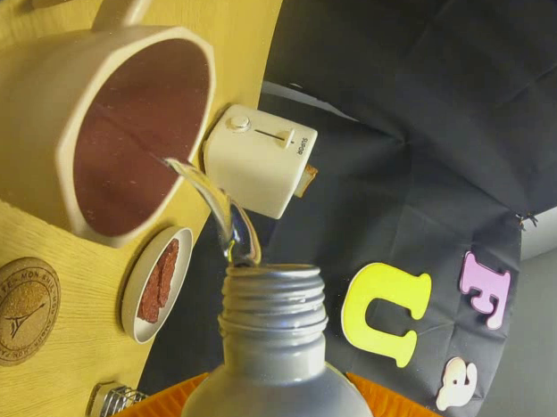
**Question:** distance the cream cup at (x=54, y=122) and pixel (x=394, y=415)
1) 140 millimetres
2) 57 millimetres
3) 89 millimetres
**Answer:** 1

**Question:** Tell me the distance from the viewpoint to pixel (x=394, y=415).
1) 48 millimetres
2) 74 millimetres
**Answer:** 2

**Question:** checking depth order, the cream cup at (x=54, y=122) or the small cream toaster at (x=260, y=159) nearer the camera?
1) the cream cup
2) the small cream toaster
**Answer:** 1

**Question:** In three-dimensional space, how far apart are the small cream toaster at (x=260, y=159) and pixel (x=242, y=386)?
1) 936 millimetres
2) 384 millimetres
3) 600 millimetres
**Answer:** 2

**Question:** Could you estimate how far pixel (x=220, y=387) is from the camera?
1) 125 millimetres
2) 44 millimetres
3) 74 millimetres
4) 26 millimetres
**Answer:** 3

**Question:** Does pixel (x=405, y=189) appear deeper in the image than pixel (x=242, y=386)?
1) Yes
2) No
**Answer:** 1

